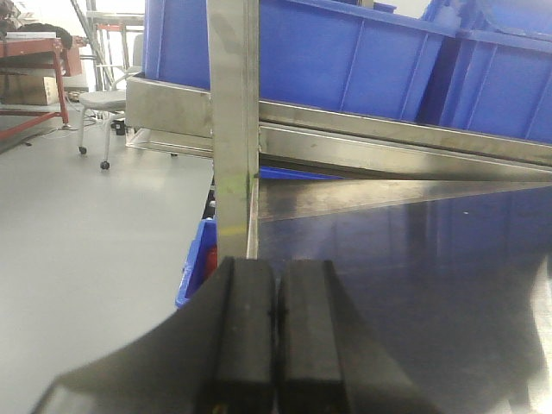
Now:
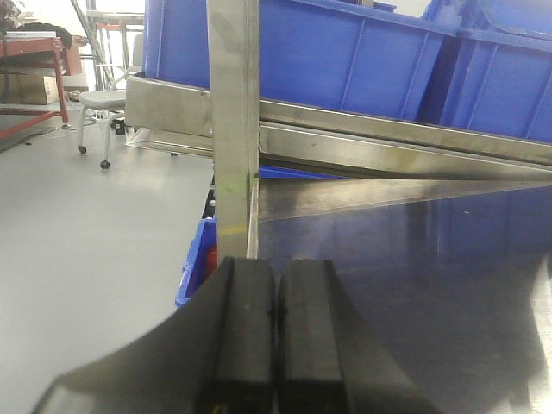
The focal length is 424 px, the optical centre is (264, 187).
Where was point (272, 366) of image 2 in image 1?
on the gripper
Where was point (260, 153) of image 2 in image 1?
[260, 153]
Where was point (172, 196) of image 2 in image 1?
[172, 196]
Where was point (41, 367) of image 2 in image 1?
[41, 368]
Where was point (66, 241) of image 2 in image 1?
[66, 242]
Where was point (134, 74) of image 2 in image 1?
[135, 75]
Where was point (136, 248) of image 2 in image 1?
[136, 249]
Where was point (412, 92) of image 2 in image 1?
[412, 93]
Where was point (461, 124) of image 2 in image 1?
[461, 125]
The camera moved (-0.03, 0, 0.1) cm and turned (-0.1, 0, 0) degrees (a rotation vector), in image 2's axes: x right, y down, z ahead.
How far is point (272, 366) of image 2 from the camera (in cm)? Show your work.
In image 1: it moves with the camera, so can't triangulate
Estimated depth ≈ 7.7 cm
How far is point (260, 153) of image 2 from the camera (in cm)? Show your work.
In image 1: (260, 153)
Lens distortion: small
With the camera's turn undone = (260, 153) rotated by (0.1, 0, 0) degrees = (260, 152)
Shift in y = 152 - 153 = -1 px, too small to triangulate
Estimated depth ≈ 62.0 cm
